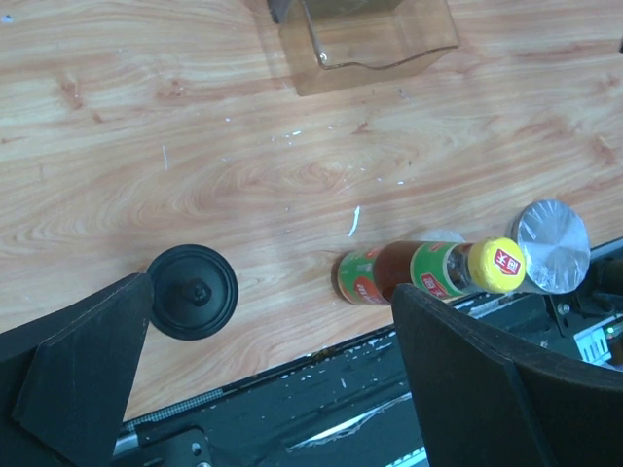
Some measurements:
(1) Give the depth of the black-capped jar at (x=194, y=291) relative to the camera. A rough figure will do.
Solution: 262 mm.
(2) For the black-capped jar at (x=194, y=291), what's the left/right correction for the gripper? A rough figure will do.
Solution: 49 mm to the left.
